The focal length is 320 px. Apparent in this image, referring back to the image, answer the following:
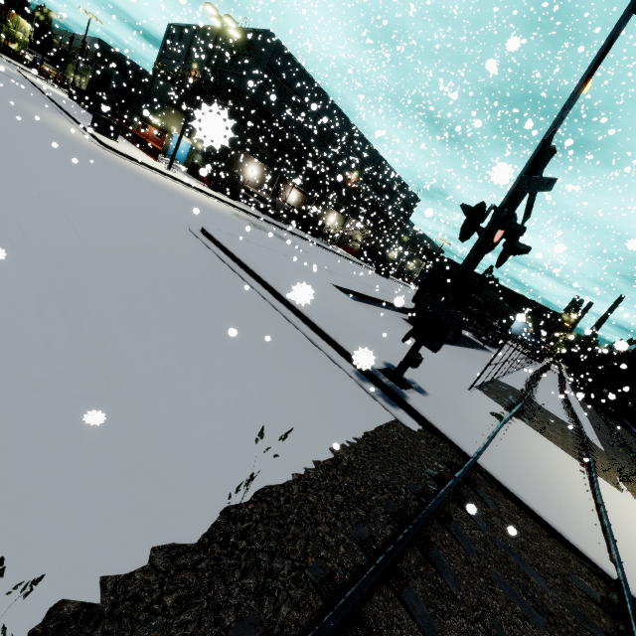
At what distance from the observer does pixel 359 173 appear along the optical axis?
47.8 m

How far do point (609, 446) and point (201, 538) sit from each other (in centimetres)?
1774

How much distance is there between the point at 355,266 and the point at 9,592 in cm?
3437

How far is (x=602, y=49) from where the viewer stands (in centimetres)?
471

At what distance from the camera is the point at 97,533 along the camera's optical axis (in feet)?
6.77

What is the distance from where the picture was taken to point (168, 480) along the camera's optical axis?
2635 millimetres

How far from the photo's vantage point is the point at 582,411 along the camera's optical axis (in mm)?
20078

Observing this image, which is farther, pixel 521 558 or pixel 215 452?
pixel 521 558

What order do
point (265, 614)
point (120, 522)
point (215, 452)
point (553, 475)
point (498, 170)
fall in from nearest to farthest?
point (498, 170) → point (265, 614) → point (120, 522) → point (215, 452) → point (553, 475)

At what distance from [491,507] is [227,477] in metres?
3.87

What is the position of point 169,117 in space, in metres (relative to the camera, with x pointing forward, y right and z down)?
(35.34, -16.51, -22.26)

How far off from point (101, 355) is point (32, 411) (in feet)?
3.28

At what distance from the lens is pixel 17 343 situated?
3.08 metres

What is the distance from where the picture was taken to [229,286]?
7.72m

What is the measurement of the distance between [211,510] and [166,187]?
59.6 ft

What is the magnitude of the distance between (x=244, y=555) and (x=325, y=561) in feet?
2.19

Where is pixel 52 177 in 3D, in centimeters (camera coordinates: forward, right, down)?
(838, -701, -371)

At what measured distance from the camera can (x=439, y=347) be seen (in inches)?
265

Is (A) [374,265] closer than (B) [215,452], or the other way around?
(B) [215,452]

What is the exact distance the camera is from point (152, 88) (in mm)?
45000

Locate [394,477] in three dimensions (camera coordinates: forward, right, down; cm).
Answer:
(402, 96, 202)

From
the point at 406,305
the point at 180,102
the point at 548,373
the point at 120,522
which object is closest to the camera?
the point at 120,522

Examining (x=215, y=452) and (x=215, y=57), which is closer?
(x=215, y=452)
